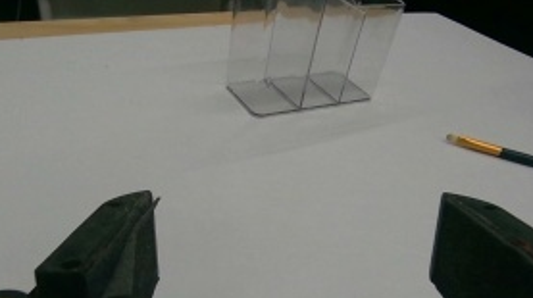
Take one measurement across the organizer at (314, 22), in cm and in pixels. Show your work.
Physical span ~ 13.3 cm
Edges: (232, 41), (390, 45)
Apparent span = sqrt((390 - 232)**2 + (45 - 41)**2) = 158 px
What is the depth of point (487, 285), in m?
0.080
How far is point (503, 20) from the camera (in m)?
0.904
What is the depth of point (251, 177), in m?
0.282
